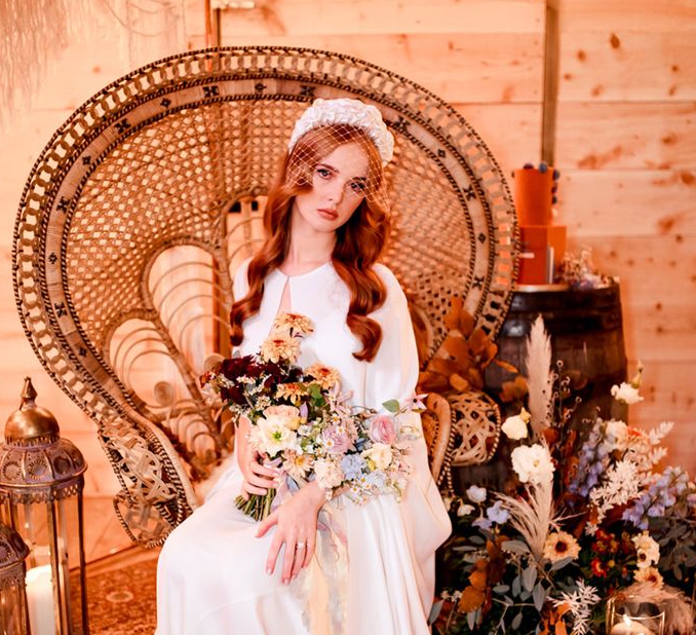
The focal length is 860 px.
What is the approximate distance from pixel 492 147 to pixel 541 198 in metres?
0.53

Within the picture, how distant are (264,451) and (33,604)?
2.44 ft

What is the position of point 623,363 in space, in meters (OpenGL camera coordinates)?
(0.79, -0.13, -2.49)

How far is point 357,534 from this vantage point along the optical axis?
1.73 metres

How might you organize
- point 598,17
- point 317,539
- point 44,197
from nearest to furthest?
point 317,539
point 44,197
point 598,17

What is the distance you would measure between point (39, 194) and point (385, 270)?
2.78ft

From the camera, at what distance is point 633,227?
3.12 m

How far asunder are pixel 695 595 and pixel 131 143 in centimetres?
172

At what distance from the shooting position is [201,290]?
115 inches

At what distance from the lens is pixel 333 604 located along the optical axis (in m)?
1.70

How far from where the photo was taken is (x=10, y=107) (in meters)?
2.20

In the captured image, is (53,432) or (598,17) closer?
(53,432)

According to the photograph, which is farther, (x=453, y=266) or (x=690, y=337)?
(x=690, y=337)

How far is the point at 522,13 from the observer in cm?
293

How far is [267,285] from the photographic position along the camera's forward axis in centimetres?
201

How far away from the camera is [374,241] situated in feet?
6.64

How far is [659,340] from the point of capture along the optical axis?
3.21 meters

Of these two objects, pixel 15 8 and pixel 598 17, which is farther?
pixel 598 17

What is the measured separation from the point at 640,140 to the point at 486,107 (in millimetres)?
568

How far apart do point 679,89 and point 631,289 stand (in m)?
0.71

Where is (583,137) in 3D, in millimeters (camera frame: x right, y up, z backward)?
(826, 631, -3047)

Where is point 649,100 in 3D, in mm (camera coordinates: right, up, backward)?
(1050, 757, -3035)

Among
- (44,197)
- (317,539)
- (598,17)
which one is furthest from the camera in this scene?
(598,17)
